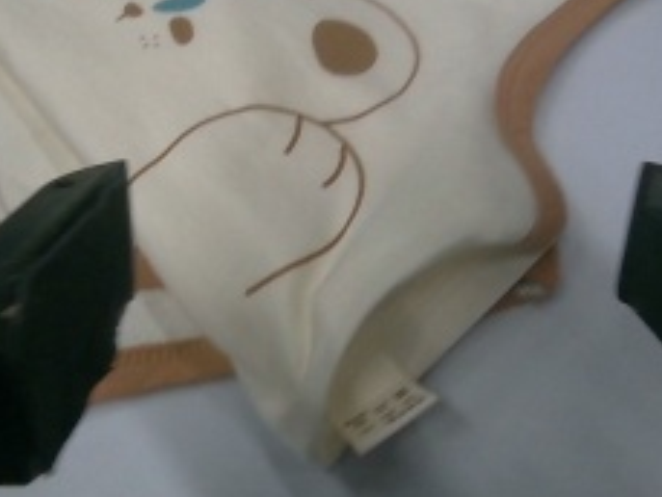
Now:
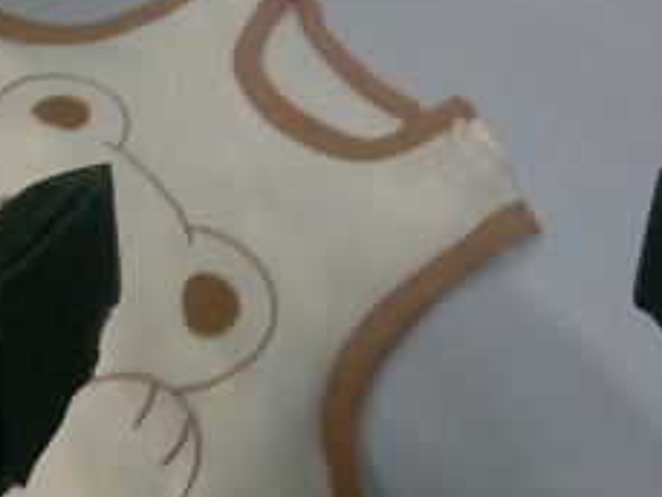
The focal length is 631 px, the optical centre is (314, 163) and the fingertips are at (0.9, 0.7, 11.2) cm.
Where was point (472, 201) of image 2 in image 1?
out of view
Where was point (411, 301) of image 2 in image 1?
[573, 22]
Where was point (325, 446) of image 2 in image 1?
[508, 149]
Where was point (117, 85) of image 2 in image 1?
out of view
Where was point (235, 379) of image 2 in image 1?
[386, 110]
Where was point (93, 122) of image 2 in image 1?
out of view
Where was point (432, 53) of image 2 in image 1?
out of view
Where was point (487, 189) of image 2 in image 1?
out of view
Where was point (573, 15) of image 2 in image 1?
out of view
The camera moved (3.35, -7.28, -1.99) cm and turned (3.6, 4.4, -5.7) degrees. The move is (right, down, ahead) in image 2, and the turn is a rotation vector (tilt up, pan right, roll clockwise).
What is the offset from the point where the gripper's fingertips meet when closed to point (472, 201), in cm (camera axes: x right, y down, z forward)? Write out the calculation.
Match in image 1: out of view, so can't triangulate
Estimated depth: about 24.8 cm
Right of the camera = (x - centre x) * depth / focal length = (472 - 314) * 24.8 / 631 = 6.2 cm
Down from the camera = (y - centre y) * depth / focal length = (201 - 163) * 24.8 / 631 = 1.5 cm
Offset = (right, down, depth) - fingertips = (6.2, 1.5, 24.8) - (0.9, 0.7, 11.2) = (5.3, 0.8, 13.6) cm
Between the fingers? no
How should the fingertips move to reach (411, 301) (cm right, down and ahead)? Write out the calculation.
Match in image 1: (573, 22)
Lens distortion: small
Corrected for the turn = (573, 22) rotated by (-3.6, -4.4, 5.7) degrees = (526, 89)
Disparity in y = 89 - 301 = -212 px
Pixels from centre = 89 - 163 = -74 px
Depth = (focal length * move down - pixels from centre * move ahead) / disparity = (631 * (-7.28) - (-74) * (-1.99)) / (-212) = (-4593.68 - 147.26) / (-212) = -4740.94 / (-212) = 22.4 cm
Right of the camera = (x - centre x) * depth / focal length = (411 - 314) * 22.4 / 631 = 3.4 cm
Down from the camera = (y - centre y) * depth / focal length = (301 - 163) * 22.4 / 631 = 4.9 cm
Offset = (right, down, depth) - fingertips = (3.4, 4.9, 22.4) - (0.9, 0.7, 11.2) = (2.5, 4.2, 11.2) cm
Between the fingers? no
